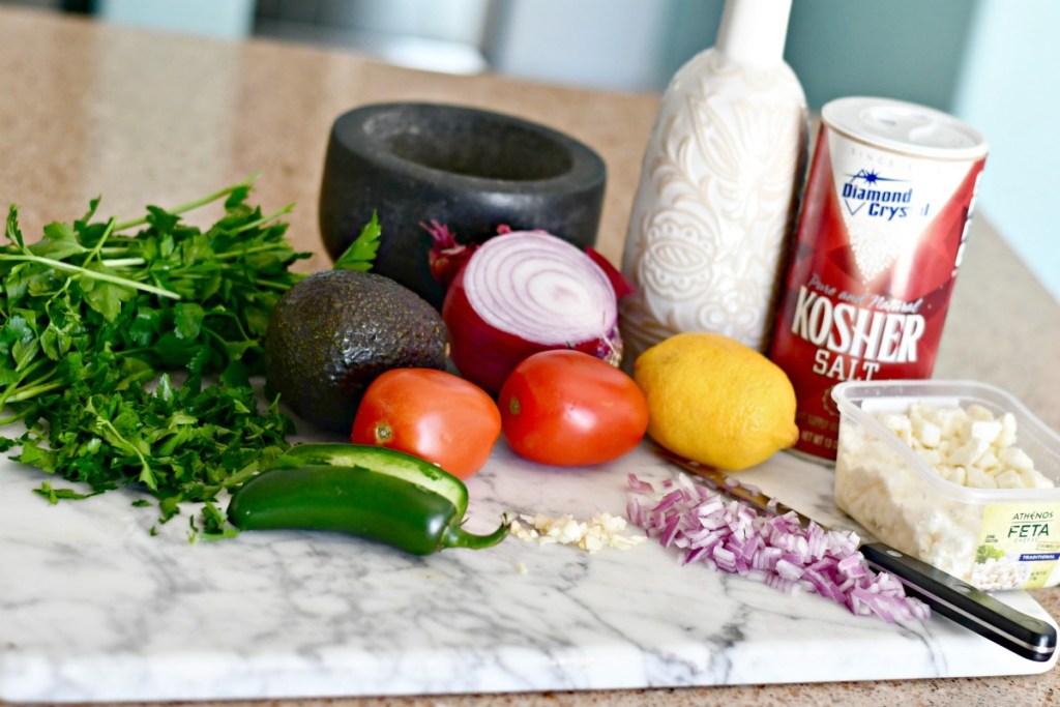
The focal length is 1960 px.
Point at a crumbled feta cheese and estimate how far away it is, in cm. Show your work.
Position in the image: (922, 505)
Opposite edges: (835, 478), (1054, 484)
Span in the image = √((1054 - 835)² + (484 - 478)²) = 219 px
True span ≈ 8.4 cm
Distance from the camera = focal length × true span / span in the image = 1960 × 8.4 / 219 = 75.2 cm
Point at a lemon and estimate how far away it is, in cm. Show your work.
Position in the image: (715, 400)
Opposite edges: (635, 361), (794, 438)
Span in the image = √((794 - 635)² + (438 - 361)²) = 177 px
True span ≈ 7.0 cm
Distance from the camera = focal length × true span / span in the image = 1960 × 7.0 / 177 = 77.5 cm
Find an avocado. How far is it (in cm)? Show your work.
Position in the image: (346, 343)
Opposite edges: (265, 379), (429, 304)
Span in the image = √((429 - 265)² + (379 - 304)²) = 180 px
True span ≈ 6.8 cm
Distance from the camera = focal length × true span / span in the image = 1960 × 6.8 / 180 = 74.0 cm
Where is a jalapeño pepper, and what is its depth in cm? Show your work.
Position in the image: (359, 498)
Opposite edges: (243, 485), (505, 522)
Span in the image = √((505 - 243)² + (522 - 485)²) = 265 px
True span ≈ 9.3 cm
Distance from the camera = focal length × true span / span in the image = 1960 × 9.3 / 265 = 68.8 cm
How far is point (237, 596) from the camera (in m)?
0.659
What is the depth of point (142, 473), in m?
0.697
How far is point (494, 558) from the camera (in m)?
0.705
